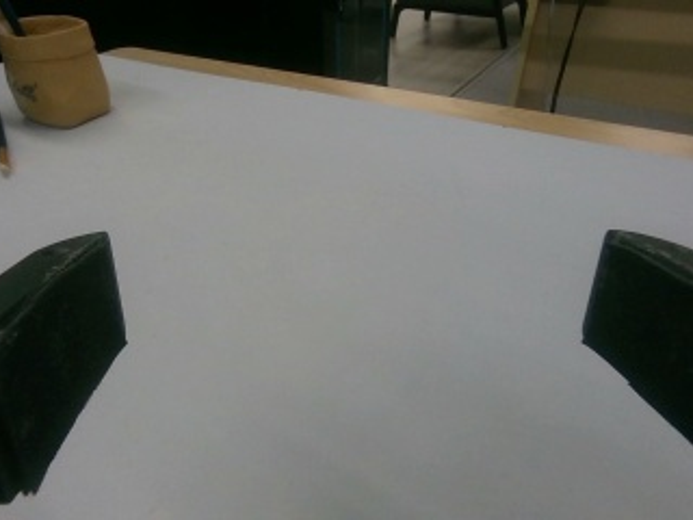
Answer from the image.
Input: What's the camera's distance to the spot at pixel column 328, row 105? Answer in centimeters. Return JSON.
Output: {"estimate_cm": 43.7}
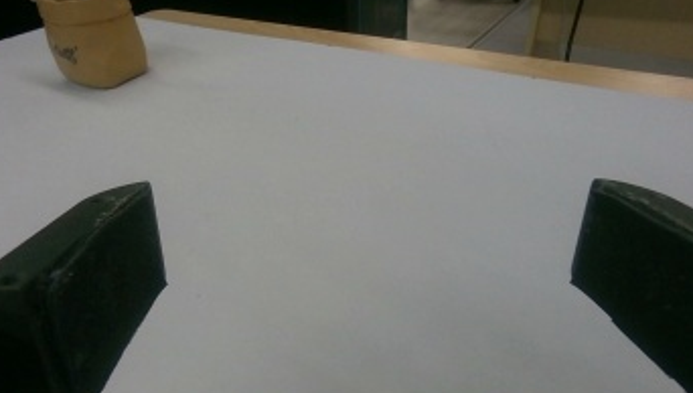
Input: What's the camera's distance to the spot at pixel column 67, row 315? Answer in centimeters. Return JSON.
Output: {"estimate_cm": 6.0}
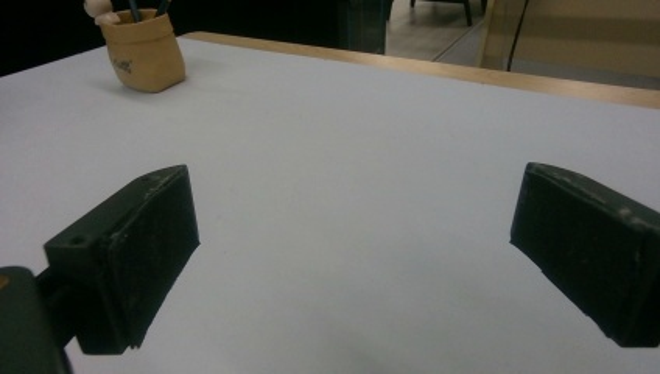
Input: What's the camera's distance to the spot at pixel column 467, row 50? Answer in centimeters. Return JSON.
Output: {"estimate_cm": 252.0}
